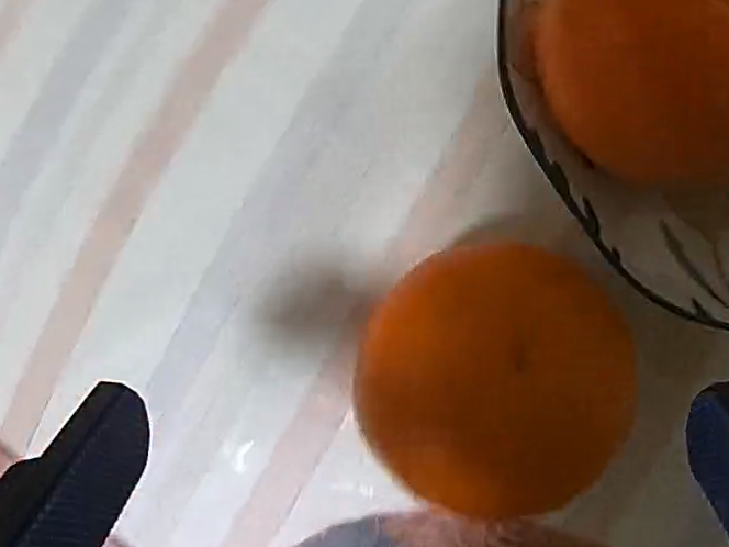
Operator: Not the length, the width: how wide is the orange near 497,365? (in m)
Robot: It's about 0.058 m across.
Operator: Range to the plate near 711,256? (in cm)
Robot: 15.5 cm.
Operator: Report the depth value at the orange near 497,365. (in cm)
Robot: Estimated at 12.4 cm.
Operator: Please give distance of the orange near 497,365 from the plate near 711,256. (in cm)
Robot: About 6.8 cm apart.
